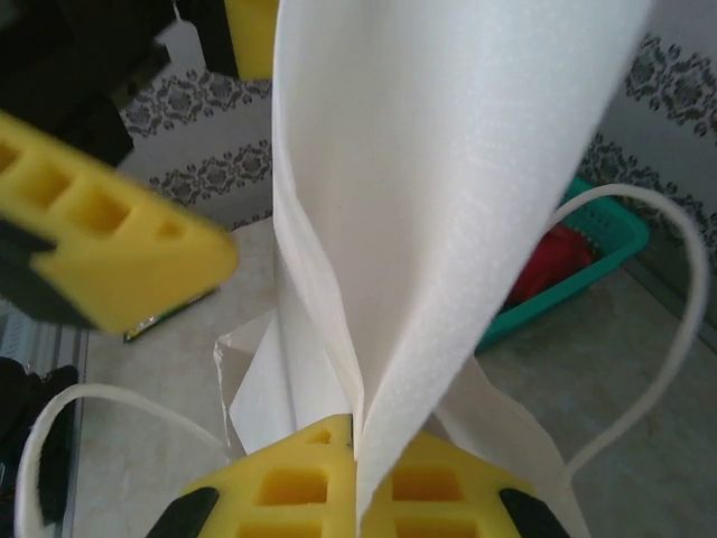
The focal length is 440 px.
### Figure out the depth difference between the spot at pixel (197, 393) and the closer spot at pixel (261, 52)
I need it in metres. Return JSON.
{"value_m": 0.36}

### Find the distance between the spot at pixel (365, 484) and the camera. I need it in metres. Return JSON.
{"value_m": 0.06}

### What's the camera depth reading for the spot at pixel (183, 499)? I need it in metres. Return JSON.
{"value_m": 0.06}

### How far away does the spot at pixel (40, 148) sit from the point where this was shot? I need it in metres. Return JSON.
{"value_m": 0.09}

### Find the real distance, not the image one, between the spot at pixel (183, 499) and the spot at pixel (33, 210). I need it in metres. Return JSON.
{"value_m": 0.07}

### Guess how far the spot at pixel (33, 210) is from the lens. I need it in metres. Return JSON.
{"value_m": 0.09}

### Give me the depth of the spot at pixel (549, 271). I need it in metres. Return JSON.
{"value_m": 0.47}

